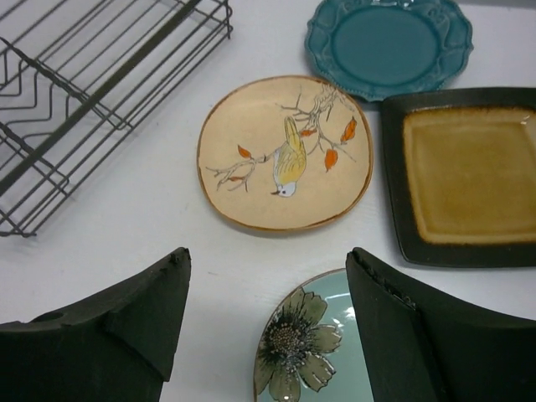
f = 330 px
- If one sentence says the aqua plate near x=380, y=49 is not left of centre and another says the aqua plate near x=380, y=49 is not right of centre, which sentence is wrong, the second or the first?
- The second
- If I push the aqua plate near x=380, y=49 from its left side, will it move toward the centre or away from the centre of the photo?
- Away from the centre
